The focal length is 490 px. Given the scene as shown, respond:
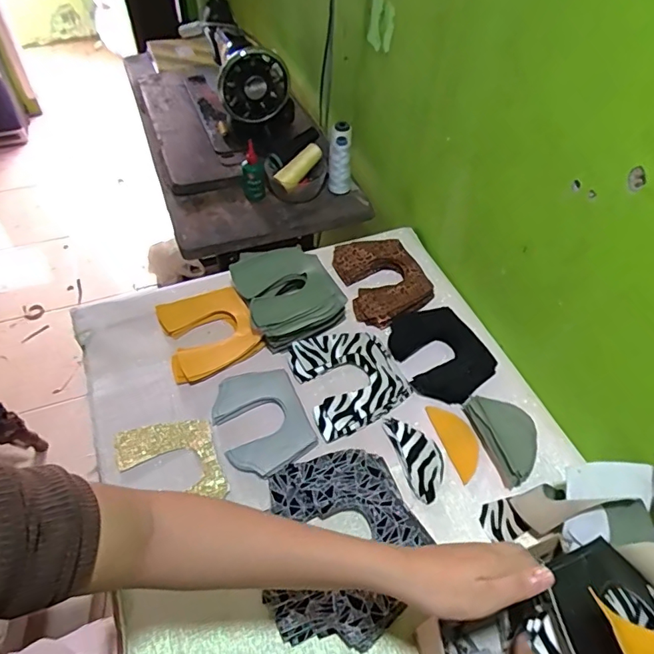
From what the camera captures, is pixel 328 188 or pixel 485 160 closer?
pixel 485 160

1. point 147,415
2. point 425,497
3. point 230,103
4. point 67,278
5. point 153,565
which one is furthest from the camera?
point 67,278

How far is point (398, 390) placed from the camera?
0.703m

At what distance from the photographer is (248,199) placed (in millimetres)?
990

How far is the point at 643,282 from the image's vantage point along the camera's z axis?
0.521 m

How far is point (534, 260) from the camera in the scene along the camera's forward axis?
0.657 m

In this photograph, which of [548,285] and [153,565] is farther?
[548,285]

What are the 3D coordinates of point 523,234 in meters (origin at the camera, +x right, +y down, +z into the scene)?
(0.261, -0.123, 0.655)

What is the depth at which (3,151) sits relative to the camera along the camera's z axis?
7.501ft

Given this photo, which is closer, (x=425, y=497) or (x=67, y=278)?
(x=425, y=497)

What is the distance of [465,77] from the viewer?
67.9cm

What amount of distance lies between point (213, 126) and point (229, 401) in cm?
72.3

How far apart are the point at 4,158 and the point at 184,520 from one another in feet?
8.503

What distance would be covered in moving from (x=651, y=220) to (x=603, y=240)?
2.41 inches

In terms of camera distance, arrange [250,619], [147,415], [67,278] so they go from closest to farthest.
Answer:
[250,619] → [147,415] → [67,278]

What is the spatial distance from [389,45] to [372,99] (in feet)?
0.390

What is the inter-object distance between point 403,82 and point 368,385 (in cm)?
54.6

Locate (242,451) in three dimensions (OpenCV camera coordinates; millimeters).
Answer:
(-111, 162, 642)

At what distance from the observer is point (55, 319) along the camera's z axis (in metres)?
1.669

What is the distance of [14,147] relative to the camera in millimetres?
2309

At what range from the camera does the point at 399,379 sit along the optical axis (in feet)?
2.348

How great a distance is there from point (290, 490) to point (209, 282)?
1.269 ft

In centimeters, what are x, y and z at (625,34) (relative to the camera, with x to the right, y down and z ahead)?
(28.1, -27.6, 46.4)
